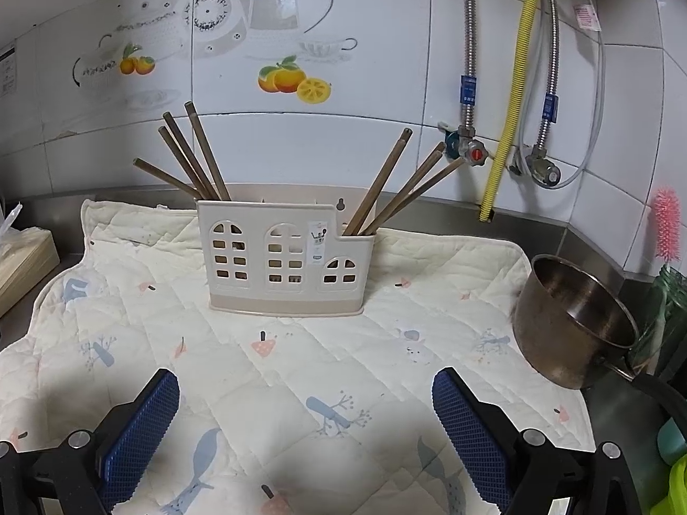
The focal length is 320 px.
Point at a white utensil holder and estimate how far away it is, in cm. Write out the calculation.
Location: (273, 258)
Edges: (204, 257), (369, 261)
Span in the image = √((369 − 204)² + (261 − 257)²) = 165 px
Real span ≈ 18.8 cm
Distance = focal length × real span / span in the image = 320 × 18.8 / 165 = 36.5 cm
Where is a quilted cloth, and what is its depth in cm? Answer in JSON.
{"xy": [305, 475], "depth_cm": 22.3}
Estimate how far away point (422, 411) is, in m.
0.274
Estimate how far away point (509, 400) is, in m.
0.275
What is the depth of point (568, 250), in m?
0.419
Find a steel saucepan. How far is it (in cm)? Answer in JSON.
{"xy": [570, 326], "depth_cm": 25.0}
